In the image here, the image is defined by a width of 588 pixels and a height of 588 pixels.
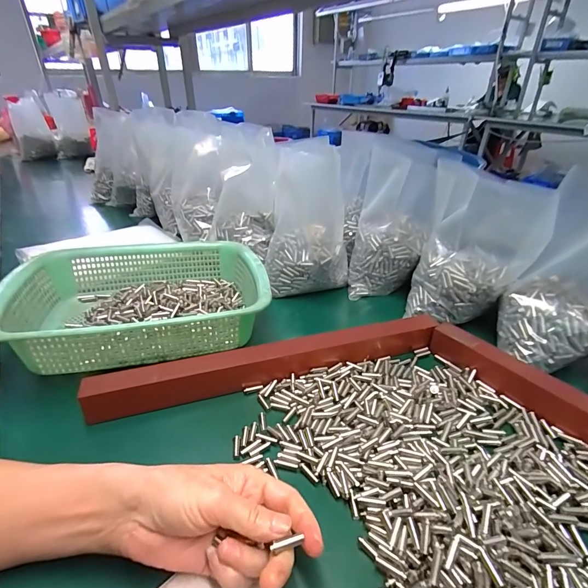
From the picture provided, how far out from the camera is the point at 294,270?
1.693 feet

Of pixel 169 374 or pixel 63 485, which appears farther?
pixel 169 374

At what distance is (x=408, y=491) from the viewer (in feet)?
0.861

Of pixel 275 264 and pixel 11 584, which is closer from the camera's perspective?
pixel 11 584

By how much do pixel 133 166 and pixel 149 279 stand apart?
462mm

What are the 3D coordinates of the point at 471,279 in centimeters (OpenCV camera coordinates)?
(22.6, -1.9, 43.8)

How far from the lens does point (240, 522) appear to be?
20.8cm

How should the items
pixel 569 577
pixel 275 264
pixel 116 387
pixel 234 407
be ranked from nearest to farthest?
1. pixel 569 577
2. pixel 116 387
3. pixel 234 407
4. pixel 275 264

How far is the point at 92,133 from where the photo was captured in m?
1.493

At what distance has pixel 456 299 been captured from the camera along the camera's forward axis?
45.0 cm

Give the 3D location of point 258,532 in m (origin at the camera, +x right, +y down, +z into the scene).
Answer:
(-0.021, 0.145, 0.208)

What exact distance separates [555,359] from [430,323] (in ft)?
0.443

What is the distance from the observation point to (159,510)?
20.9 cm

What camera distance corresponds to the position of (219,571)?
207 mm

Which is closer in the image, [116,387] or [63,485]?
[63,485]

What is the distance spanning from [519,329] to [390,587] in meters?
0.302

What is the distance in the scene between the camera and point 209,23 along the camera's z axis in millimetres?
1071

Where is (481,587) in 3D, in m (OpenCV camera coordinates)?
(0.118, 0.185, 0.216)

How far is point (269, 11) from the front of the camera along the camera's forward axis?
35.42 inches

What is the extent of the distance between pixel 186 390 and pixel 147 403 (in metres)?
0.040

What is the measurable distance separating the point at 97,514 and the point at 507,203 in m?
0.475

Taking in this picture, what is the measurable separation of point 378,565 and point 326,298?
14.41 inches

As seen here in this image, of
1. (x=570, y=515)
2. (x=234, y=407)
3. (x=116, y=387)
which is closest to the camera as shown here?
(x=570, y=515)
